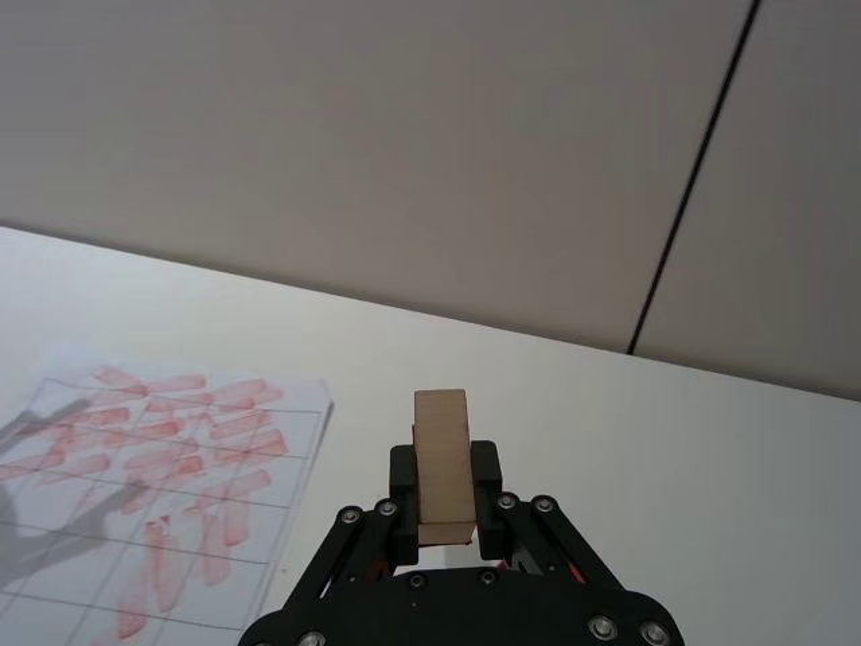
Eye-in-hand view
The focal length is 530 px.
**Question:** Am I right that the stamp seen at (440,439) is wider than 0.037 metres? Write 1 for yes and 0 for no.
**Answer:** 0

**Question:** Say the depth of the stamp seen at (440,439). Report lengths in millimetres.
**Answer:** 168 millimetres

